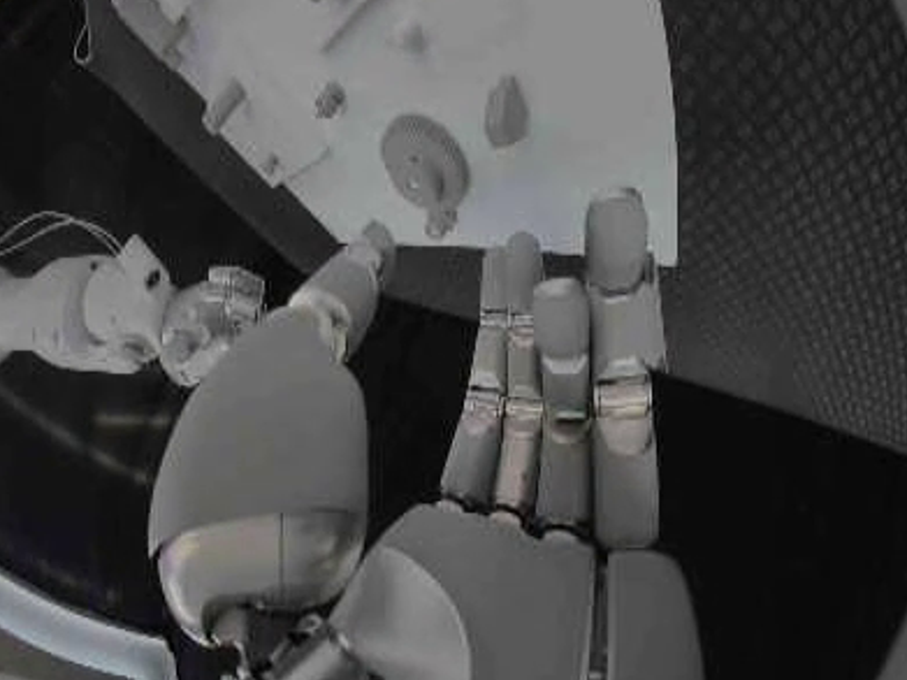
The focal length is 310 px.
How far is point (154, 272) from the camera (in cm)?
24.6
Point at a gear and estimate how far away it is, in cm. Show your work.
Position in the image: (421, 156)
Edge pixels: (392, 120), (458, 207)
Size in the image = sqrt((458 - 392)^2 + (207 - 120)^2) = 109 px
Real size ≈ 6.0 cm
Distance from the camera = focal length * real size / size in the image = 310 * 6.0 / 109 = 17.1 cm
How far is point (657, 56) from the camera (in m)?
0.079
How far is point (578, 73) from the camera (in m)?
0.102
